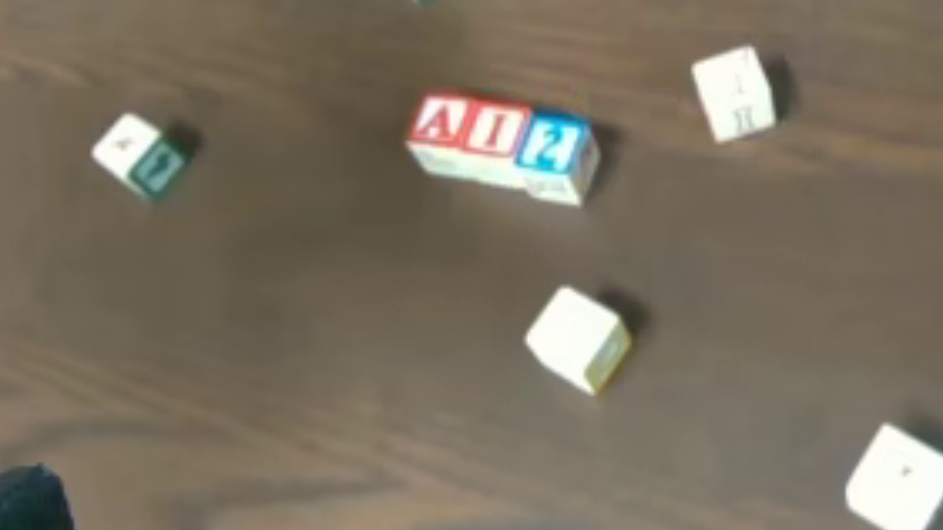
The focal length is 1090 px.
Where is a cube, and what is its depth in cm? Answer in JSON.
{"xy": [578, 340], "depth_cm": 46.4}
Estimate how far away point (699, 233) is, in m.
0.510
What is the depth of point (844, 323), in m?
0.471
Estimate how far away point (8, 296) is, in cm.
58.6
